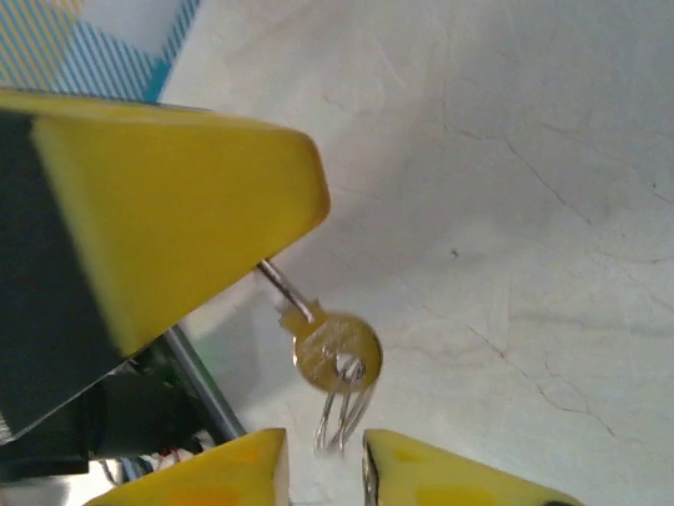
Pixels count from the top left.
**how far away is the brass key near (338,351) from the camera in this shot
Measure in centimetres. Leave out the unit.**
8.8

**What is the Euclidean distance between the brass key near (338,351) and the surface at (551,251)? Measure in centimetres. Leave out the unit.**
15.9

**For this photo, is the surface at (350,41) or the surface at (551,251) closer to the camera?**
surface at (551,251)

**Quick check: how far is the surface at (271,166) from the surface at (598,284)? Measure in centimetres. Leave out the unit.**
17.4

**Now determine: the surface at (598,284) or the surface at (8,429), which is farther from the camera?**
surface at (598,284)

**Estimate the distance between the camera and the surface at (271,166). Measure in centimetres. Leave out the unit.**
7.5

